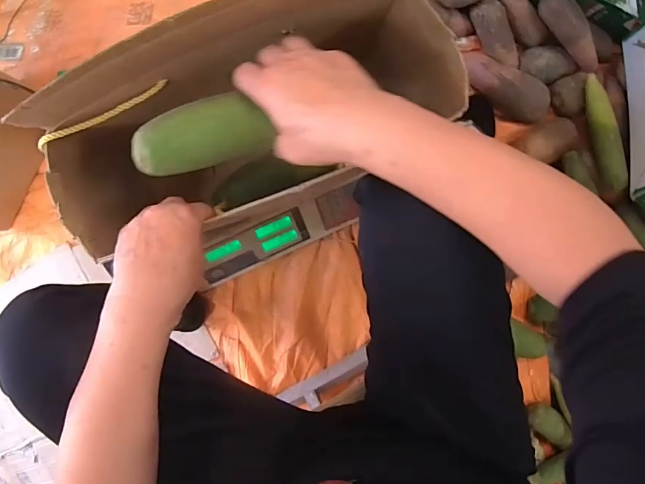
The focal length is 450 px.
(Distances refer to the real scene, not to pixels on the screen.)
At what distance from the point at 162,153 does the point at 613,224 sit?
31.8 centimetres

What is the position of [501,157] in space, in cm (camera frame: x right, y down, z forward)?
(10.2, -4.9, 24.3)

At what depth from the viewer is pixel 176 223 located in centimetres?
32.8

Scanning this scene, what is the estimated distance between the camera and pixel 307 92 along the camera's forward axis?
0.296 metres

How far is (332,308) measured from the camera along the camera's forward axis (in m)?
0.742

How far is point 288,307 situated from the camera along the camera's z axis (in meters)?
0.733

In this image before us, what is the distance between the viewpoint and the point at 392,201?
0.356 metres

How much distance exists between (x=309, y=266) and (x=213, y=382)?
32.0 cm

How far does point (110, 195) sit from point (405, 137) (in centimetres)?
33.0

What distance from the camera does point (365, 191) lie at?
369 millimetres

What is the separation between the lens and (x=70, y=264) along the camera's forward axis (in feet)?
2.446

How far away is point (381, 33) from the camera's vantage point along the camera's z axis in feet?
1.566

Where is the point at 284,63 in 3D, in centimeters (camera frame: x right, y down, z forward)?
(-2.7, -13.1, 31.5)

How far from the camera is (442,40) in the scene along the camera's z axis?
14.76 inches

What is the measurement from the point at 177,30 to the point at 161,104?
5.36 inches

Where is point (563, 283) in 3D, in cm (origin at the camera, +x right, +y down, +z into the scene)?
(13.5, 2.2, 22.8)
